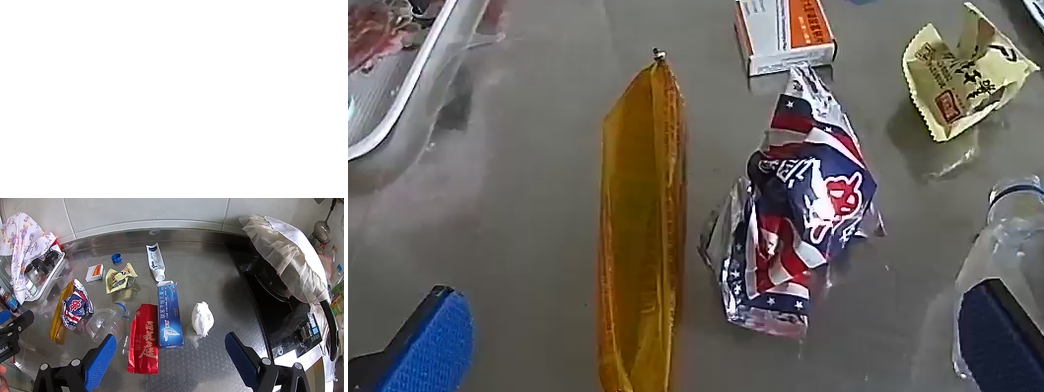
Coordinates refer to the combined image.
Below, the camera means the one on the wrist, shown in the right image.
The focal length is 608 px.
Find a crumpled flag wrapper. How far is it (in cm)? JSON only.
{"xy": [804, 210], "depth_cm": 23.0}
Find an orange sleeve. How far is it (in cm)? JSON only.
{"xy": [642, 240], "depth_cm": 26.7}
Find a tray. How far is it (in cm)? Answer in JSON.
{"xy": [445, 52], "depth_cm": 37.2}
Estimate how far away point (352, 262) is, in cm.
27.9
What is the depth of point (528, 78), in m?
0.354
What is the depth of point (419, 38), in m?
0.376
